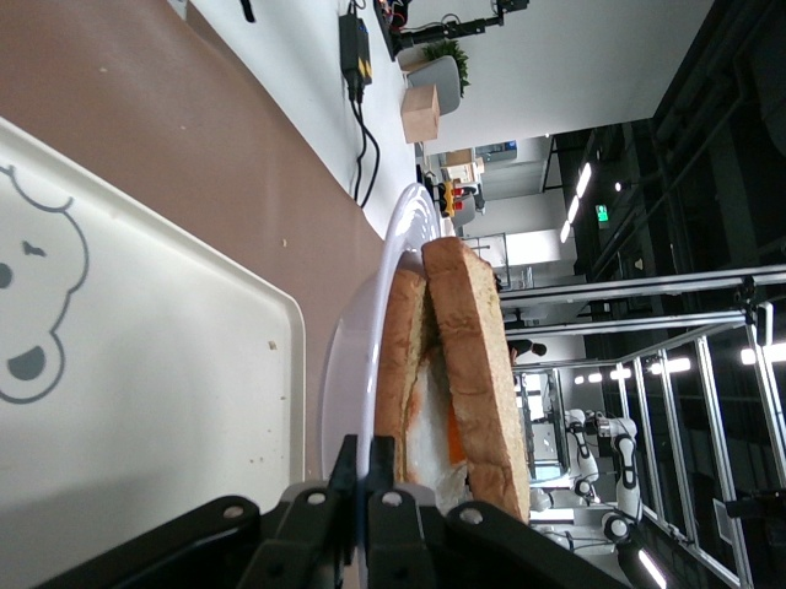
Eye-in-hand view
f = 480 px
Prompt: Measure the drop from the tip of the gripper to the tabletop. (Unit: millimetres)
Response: About 151 millimetres.

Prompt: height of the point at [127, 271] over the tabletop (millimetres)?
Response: About 0 millimetres.

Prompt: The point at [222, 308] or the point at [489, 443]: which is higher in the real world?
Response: The point at [489, 443].

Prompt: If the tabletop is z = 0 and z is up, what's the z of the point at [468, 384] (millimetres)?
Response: About 189 millimetres.

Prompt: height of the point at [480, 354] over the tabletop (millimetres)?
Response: About 194 millimetres.

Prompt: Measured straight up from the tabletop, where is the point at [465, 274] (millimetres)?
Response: About 191 millimetres.

